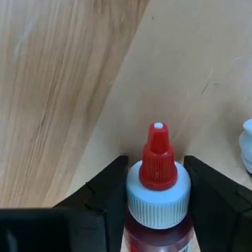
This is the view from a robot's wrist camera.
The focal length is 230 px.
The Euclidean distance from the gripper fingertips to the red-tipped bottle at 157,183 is 26 millimeters.
